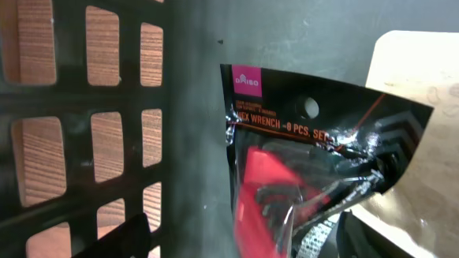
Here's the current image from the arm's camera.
Query: To aim straight at the pink label at x=247, y=78, how far up or down in the gripper frame should the gripper travel? (Unit: mm) No need to be exact. Return JSON. Use signs: + is up.
Result: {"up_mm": 47}
Query: How far in front of the end effector tip, along its axis, is the pink label at x=247, y=78? (Unit: mm) No need to be exact. Return JSON.
Result: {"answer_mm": 35}
Query: How far across, left or right, is the pink label at x=247, y=78 from the jaws? (Unit: mm) No need to be exact. Return JSON. Positive means right.
Result: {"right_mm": 2}
